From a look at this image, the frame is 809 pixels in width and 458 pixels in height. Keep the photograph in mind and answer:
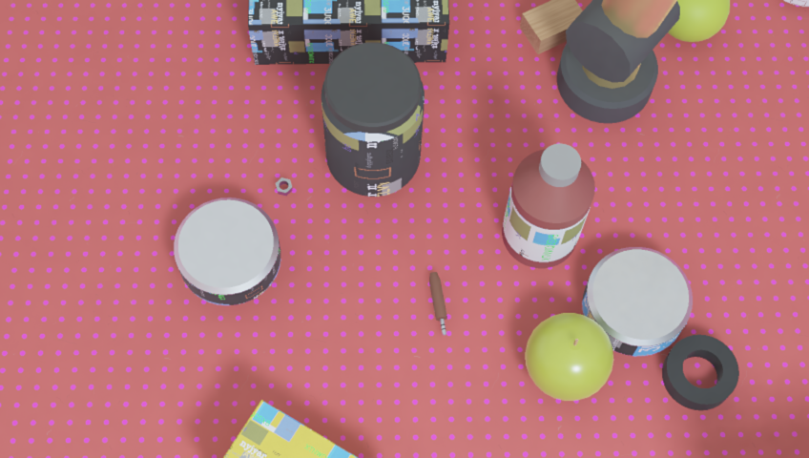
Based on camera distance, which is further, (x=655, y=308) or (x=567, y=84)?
(x=567, y=84)

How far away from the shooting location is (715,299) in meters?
1.05

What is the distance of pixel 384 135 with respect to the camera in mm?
978

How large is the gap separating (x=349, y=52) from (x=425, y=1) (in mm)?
124

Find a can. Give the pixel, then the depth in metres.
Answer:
(638, 300), 1.010 metres

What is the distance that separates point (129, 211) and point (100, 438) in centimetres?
19.5

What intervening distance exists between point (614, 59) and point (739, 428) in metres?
0.31

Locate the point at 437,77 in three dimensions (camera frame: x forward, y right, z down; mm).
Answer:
(1127, 29, -135)

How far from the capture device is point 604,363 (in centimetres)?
97.0

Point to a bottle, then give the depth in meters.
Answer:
[548,206], 0.963 meters

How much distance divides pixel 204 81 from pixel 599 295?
396 mm

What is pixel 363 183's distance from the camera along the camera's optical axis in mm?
1051

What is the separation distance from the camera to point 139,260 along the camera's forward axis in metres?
1.05

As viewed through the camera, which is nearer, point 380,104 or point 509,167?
point 380,104

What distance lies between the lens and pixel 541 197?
961mm

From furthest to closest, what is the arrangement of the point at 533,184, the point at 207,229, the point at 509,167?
1. the point at 509,167
2. the point at 207,229
3. the point at 533,184

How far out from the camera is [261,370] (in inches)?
40.05

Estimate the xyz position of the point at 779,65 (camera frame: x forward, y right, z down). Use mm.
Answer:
(1139, 338, -147)

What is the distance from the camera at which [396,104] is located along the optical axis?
3.182 ft
